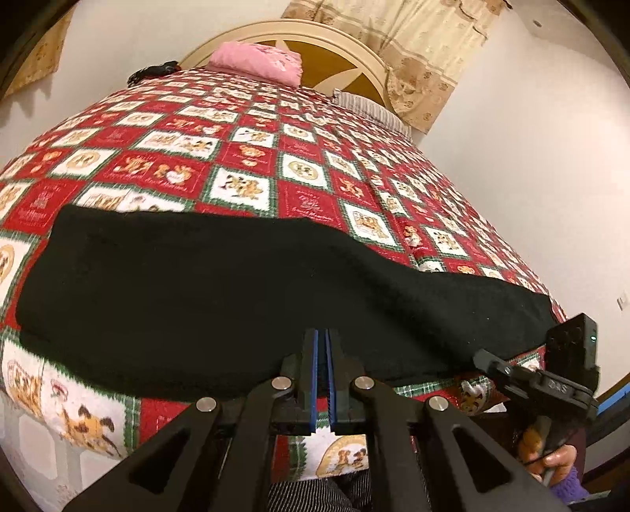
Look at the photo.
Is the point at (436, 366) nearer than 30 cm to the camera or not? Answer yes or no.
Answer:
yes
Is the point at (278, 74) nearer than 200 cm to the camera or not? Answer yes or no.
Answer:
yes
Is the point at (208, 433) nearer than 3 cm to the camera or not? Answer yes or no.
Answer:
no
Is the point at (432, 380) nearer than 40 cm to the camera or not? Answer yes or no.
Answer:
yes
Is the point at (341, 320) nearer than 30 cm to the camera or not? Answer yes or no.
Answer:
yes
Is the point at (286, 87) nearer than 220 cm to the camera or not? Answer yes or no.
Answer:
yes
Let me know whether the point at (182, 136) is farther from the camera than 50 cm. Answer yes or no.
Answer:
no
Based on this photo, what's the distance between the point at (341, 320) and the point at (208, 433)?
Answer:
My estimate is 14.1 cm.
